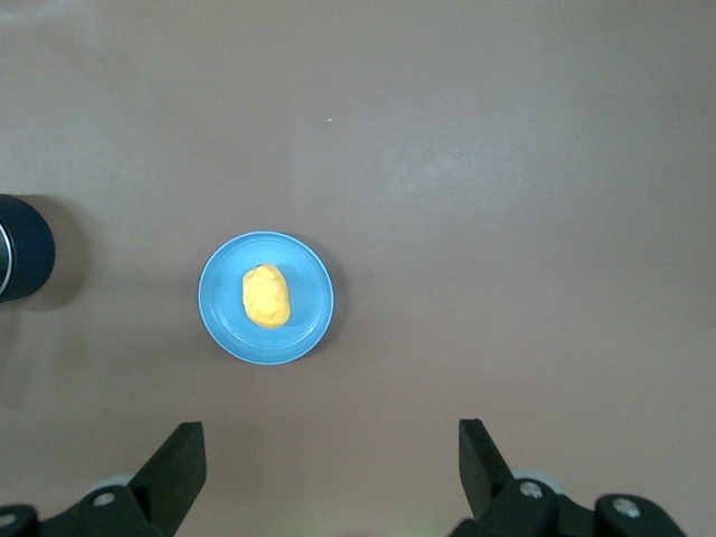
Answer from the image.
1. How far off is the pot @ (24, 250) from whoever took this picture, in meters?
roughly 0.583m
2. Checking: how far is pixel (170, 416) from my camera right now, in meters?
roughly 0.680m
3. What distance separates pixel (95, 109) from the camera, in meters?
roughly 0.619m
